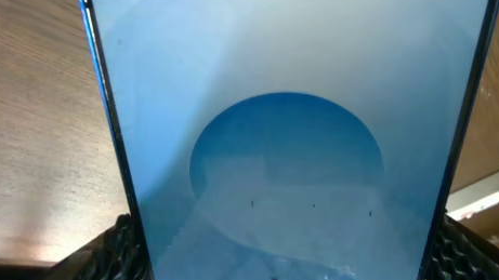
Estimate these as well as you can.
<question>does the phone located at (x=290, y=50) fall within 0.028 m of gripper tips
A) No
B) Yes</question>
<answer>A)</answer>
